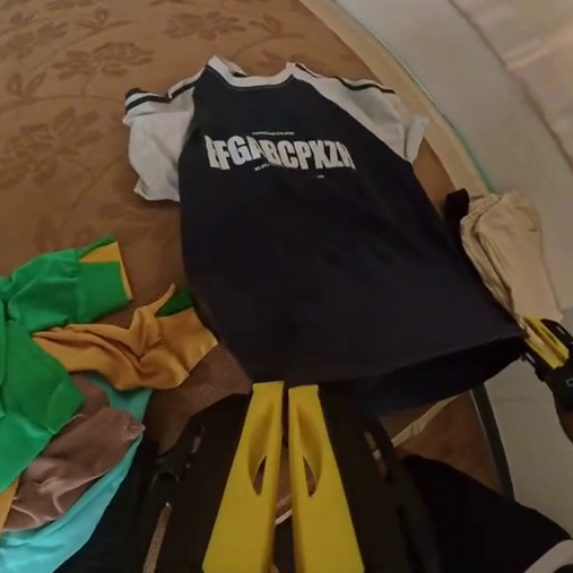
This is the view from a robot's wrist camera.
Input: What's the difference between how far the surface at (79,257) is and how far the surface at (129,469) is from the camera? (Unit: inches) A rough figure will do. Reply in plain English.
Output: The depth of the surface at (79,257) minus the depth of the surface at (129,469) comes out to 5 inches.
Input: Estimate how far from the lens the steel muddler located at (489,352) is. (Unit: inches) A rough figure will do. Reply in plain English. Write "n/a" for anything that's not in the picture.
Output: n/a
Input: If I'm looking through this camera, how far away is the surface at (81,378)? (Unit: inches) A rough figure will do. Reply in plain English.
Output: The estimated depth of the surface at (81,378) from the camera is 14 inches.
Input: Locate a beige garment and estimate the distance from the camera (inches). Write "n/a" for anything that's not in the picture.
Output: (512,253), 28 inches
